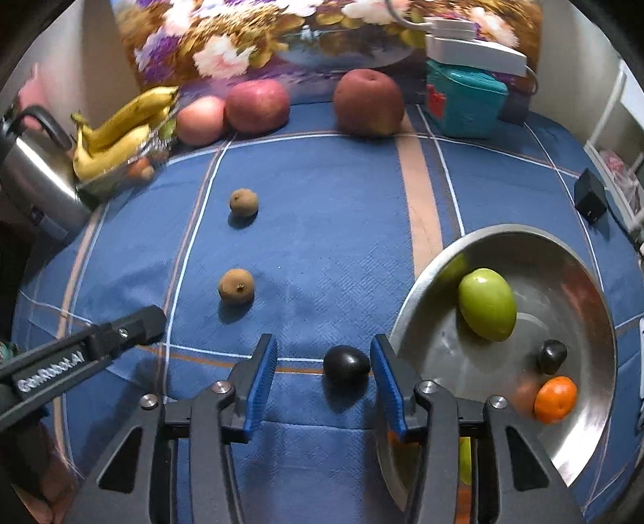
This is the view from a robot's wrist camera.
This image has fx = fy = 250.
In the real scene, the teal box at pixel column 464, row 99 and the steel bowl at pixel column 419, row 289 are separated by 0.22 meters, point to point.
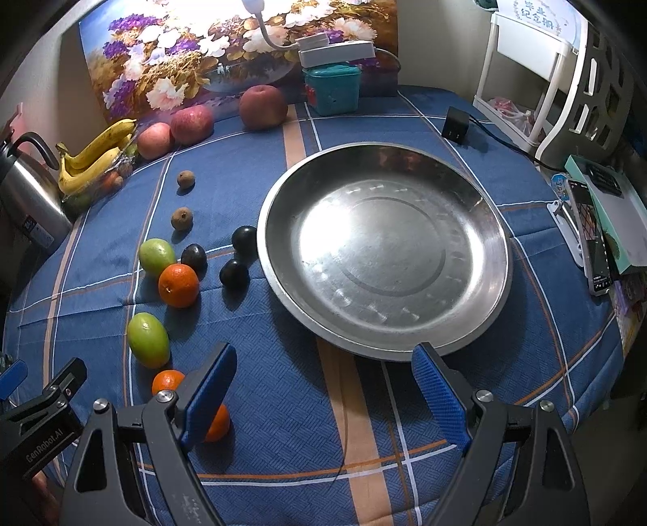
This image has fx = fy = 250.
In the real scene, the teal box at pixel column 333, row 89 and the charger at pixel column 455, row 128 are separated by 0.20 meters, point to point.
